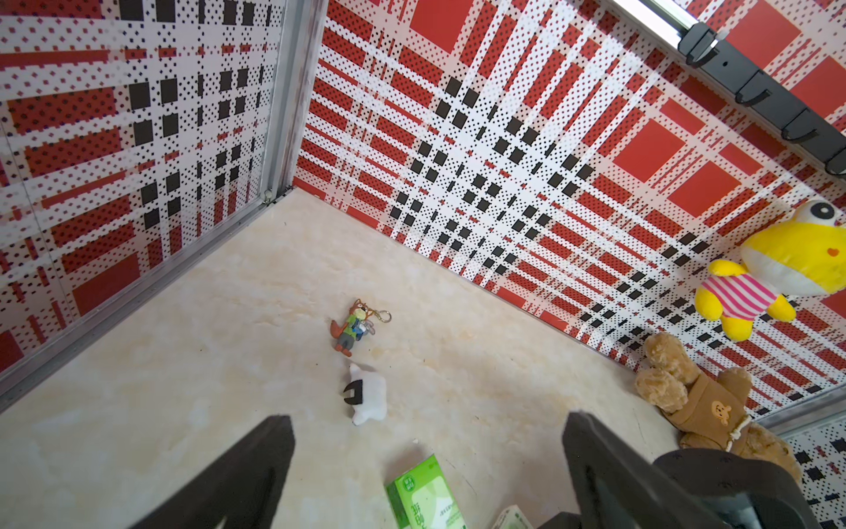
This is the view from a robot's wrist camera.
To align with the stationary gripper, must the fox keychain at column 348, row 333 move right?
[A] No
[B] Yes

[B] Yes

Is the small white plush at column 368, row 386 to the right or left of the gripper in the image?
[A] left
[B] right

[A] left

To get to the green packet at column 421, row 498, does the fox keychain at column 348, row 333 need to travel up or down in the frame?
[A] up
[B] down

[B] down

Would 20in of travel straight ahead put the fingertips further forward than the fox keychain at column 348, row 333?
[A] Yes
[B] No

[A] Yes

In the image, to move the small white plush at column 368, row 386 to the green packet at column 421, row 498, is the direction down or up?
[A] up
[B] down

[B] down

